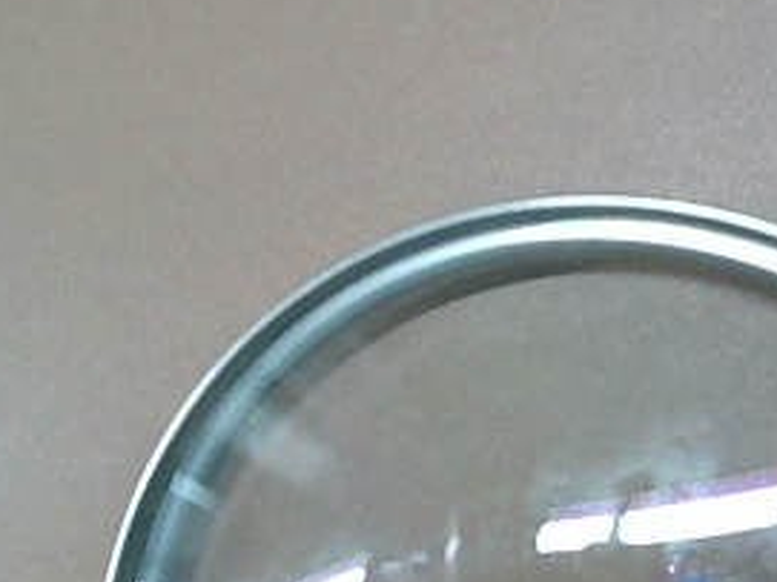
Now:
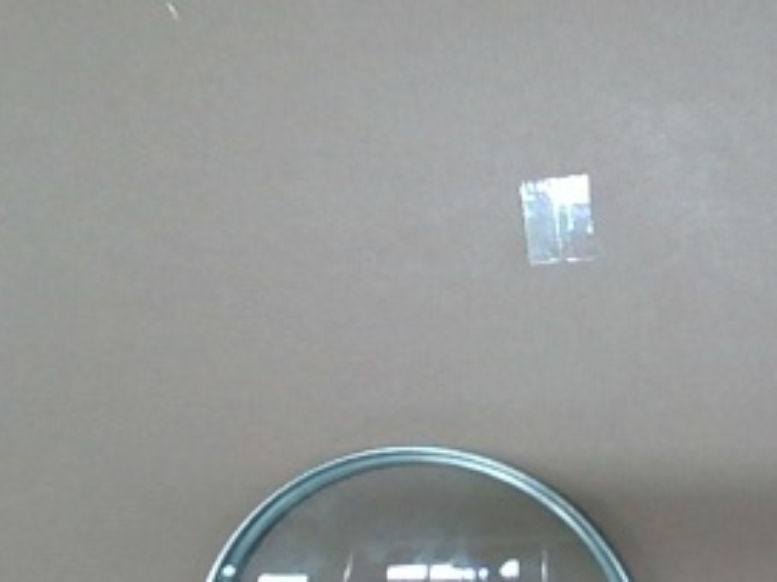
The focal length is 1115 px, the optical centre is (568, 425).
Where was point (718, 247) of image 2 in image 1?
out of view
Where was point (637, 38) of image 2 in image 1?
out of view
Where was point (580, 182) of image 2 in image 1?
out of view
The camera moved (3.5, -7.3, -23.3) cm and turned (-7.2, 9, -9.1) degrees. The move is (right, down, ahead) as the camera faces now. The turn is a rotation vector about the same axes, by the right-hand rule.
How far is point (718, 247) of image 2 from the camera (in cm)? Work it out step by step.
Same point in image 1: out of view, so can't triangulate
Depth by eye ~ 39.2 cm
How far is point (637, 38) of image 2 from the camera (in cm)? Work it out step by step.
Same point in image 1: out of view, so can't triangulate
Depth by eye ~ 38.7 cm
